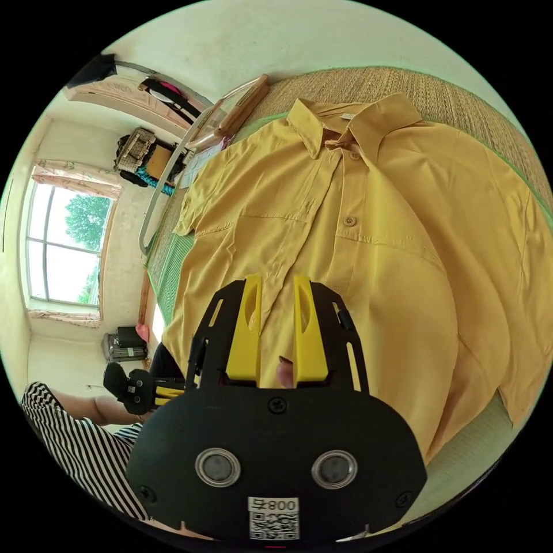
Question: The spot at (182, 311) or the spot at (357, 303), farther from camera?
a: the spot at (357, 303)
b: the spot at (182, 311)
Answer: b

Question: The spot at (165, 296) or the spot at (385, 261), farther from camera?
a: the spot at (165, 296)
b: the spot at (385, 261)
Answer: a

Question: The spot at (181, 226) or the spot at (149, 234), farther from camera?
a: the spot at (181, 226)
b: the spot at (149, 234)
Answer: b

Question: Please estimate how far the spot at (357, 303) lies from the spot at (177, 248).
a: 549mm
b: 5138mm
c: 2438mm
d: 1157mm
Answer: a

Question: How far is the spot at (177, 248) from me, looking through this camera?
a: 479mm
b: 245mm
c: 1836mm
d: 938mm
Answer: a

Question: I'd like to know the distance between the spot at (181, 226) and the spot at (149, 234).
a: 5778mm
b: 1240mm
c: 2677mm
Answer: c

